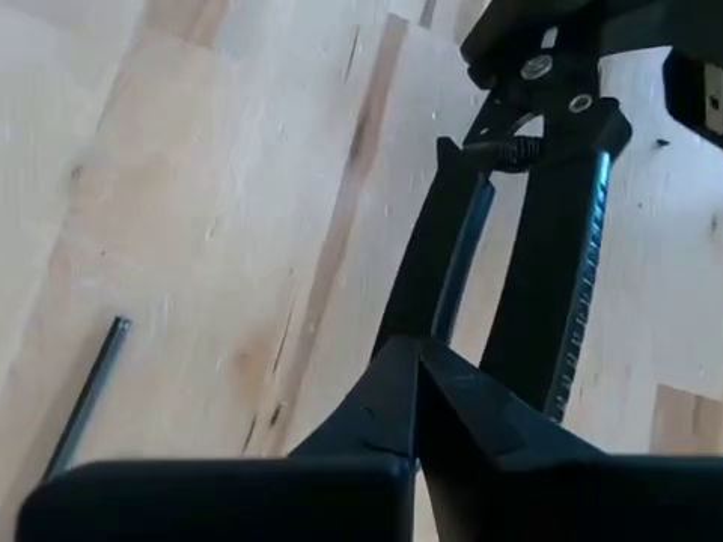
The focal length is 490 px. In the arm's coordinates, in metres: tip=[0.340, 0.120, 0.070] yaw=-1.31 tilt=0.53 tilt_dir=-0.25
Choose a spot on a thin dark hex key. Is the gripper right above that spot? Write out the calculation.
Thin dark hex key: at (67, 444)
Going straight down, the gripper lands at: (337, 341)
Gap right in the image ≈ -0.090 m
Gap up in the image ≈ -0.033 m
Image right, in the arm's axes = (cos(yaw), sin(yaw)) = (cos(-1.31), sin(-1.31)) = (0.258, -0.966)
Image up, in the arm's axes = (-sin(yaw), cos(yaw)) = (0.966, 0.258)
Move = gap right · image right + gap up · image up = -0.090 · (0.258, -0.966) + (-0.033) · (0.966, 0.258) = (-0.055, 0.078) m
Goal = tip + move = (0.340, 0.120) + (-0.055, 0.078) = (0.285, 0.198) m
Length of the move = √((-0.055)² + 0.078²) = 0.095 m
Lined up (within 0.02 m)? 0.095 ≥ 0.02, so no
